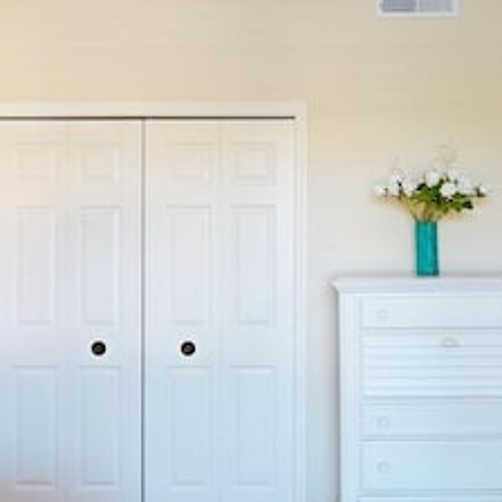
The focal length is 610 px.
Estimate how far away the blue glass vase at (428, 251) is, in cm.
269.5
